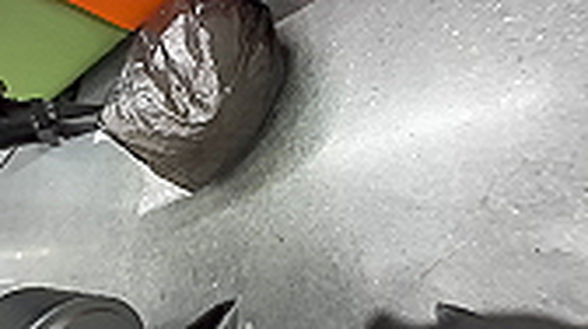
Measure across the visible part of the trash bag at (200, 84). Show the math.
Real size ~ 24.1 cm
Edge pixels: (130, 49), (264, 116)
Apparent size = sqrt((264 - 130)**2 + (116 - 49)**2) = 150 px
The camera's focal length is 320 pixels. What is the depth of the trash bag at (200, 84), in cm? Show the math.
Distance from the camera = focal length * real size / apparent size = 320 * 24.1 / 150 = 51.4 cm
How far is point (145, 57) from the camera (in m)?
0.50
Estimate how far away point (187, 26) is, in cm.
46.9
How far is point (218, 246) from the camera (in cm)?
65.1
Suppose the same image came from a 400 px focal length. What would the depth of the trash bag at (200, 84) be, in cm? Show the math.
Distance from the camera = focal length * real size / apparent size = 400 * 24.1 / 150 = 64.3 cm
